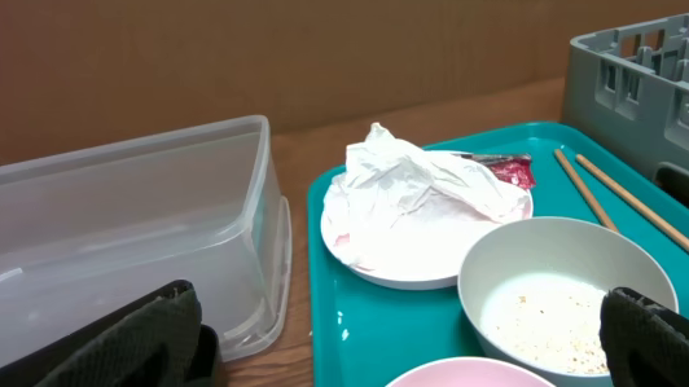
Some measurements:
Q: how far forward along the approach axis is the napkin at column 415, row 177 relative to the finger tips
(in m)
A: 0.223
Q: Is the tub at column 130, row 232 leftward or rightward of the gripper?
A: left
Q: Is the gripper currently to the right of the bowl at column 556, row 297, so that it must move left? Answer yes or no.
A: No.
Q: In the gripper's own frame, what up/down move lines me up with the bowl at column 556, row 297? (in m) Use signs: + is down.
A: 0.136
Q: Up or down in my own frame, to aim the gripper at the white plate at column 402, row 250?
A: down
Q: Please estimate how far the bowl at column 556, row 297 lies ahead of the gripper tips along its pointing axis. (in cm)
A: 14.0
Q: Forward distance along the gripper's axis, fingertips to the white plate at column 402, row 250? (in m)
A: 0.210
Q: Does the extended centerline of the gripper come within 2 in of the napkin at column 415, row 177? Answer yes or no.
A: No.
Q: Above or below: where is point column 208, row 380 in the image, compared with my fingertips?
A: Below.
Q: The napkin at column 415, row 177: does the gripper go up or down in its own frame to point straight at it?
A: down
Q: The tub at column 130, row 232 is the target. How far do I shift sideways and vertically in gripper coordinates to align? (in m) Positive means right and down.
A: [-0.273, 0.181]
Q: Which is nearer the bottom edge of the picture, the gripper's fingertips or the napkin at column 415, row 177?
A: The gripper's fingertips.
